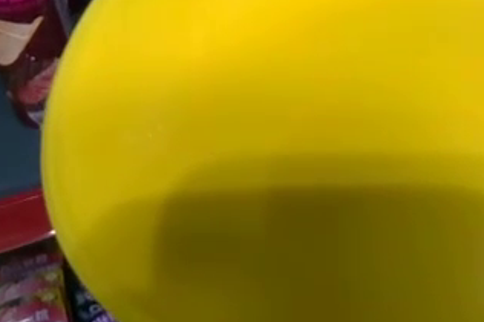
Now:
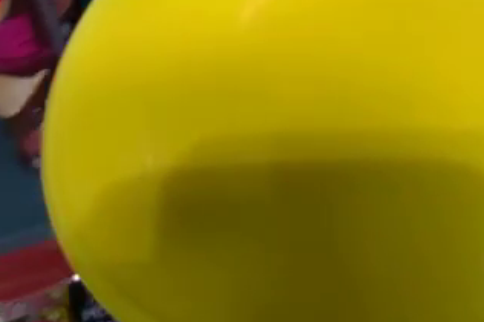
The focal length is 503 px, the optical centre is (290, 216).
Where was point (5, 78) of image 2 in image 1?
[4, 23]
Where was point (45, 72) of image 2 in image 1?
[41, 19]
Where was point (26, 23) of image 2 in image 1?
out of view
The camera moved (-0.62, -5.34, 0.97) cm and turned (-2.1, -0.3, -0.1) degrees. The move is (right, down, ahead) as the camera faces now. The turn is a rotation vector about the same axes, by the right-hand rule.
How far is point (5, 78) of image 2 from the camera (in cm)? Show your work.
Same point in image 1: (4, 23)
Lens distortion: small
With the camera's turn undone = (4, 23) rotated by (2.1, 0.3, 0.1) degrees = (4, 2)
Disparity in y = 2 - 78 = -76 px
Pixels from centre = 2 - 216 = -214 px
Depth = (focal length × move down - pixels from centre × move ahead) / disparity = (503 × (-5.34) - (-214) × 0.97) / (-76) = (-2686.02 - (-207.58)) / (-76) = -2478.44 / (-76) = 32.6 cm
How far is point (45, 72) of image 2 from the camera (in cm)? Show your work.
Same point in image 1: (41, 19)
Lens distortion: small
With the camera's turn undone = (41, 19) rotated by (2.1, 0.3, 0.1) degrees = (41, -2)
Disparity in y = -2 - 72 = -74 px
Pixels from centre = -2 - 216 = -218 px
Depth = (focal length × move down - pixels from centre × move ahead) / disparity = (503 × (-5.34) - (-218) × 0.97) / (-74) = (-2686.02 - (-211.46)) / (-74) = -2474.56 / (-74) = 33.4 cm
